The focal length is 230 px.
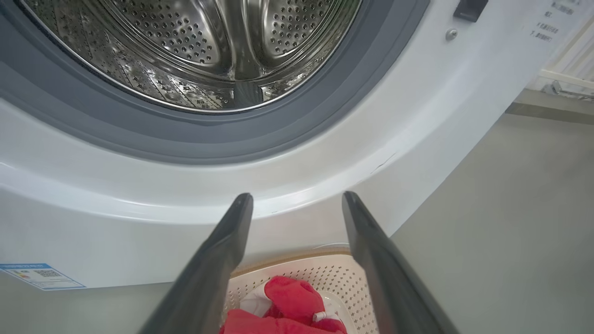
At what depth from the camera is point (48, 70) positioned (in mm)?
163

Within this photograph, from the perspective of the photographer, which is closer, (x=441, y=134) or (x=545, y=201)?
(x=441, y=134)

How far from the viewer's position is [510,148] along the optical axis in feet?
3.122

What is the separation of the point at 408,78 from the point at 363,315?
373mm

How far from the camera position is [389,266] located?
0.217 feet

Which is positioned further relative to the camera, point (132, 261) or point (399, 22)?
point (132, 261)

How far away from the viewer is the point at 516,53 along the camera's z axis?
178mm

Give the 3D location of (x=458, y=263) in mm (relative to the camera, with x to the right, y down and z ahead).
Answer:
(393, 250, 532)

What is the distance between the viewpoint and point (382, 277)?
6.5 centimetres

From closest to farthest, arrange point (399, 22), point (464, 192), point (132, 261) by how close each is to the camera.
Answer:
point (399, 22) → point (132, 261) → point (464, 192)

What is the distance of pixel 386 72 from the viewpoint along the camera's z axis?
194mm

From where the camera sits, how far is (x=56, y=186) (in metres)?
0.207

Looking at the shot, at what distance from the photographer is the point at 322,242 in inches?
14.26

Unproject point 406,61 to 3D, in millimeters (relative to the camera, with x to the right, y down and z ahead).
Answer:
(93, -84, 189)

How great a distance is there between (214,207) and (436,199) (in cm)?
65.8

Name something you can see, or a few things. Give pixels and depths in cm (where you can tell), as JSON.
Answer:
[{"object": "clothes", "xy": [287, 303], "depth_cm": 31.8}, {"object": "blue sticker", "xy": [39, 276]}, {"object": "steel drum", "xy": [199, 51]}]

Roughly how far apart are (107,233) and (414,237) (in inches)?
24.16

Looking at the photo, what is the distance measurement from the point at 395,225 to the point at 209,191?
11.98 inches
